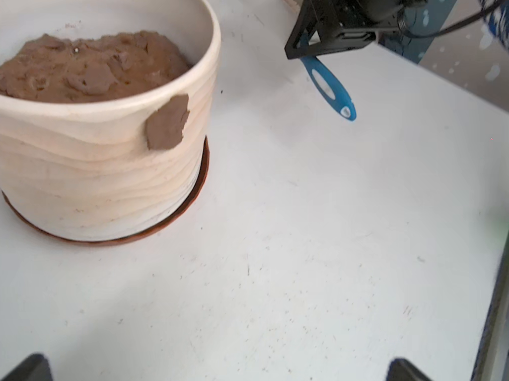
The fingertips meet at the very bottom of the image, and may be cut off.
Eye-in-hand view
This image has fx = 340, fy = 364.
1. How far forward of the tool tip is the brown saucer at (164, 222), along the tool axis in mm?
213 mm forward.
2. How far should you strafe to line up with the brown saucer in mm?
About 54 mm left.
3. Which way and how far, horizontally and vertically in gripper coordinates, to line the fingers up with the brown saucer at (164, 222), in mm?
It's 54 mm left and 95 mm down.
